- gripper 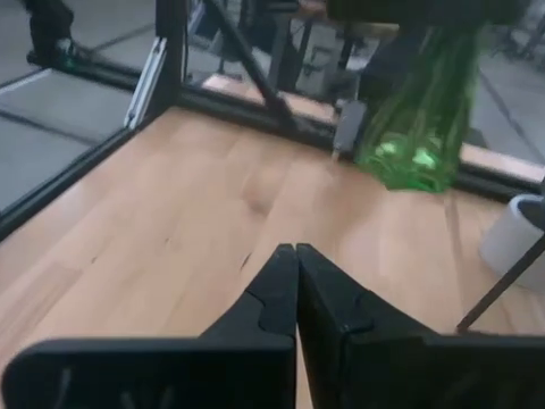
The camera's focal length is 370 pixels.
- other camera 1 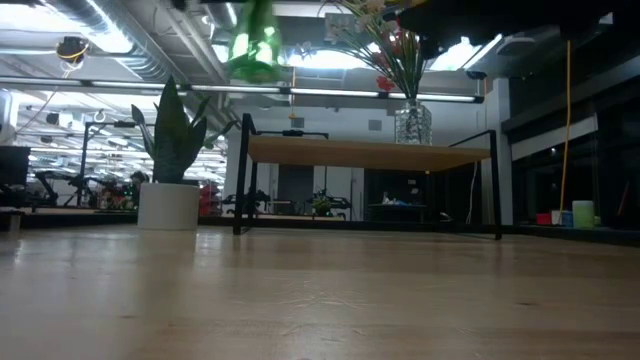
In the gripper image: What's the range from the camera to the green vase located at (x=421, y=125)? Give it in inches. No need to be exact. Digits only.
8

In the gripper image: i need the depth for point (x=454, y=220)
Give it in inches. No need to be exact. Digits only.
21

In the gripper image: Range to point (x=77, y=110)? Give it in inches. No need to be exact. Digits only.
82

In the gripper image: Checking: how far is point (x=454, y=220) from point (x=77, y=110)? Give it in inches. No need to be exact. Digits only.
85

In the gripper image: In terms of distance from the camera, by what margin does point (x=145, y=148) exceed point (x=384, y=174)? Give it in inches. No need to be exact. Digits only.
12

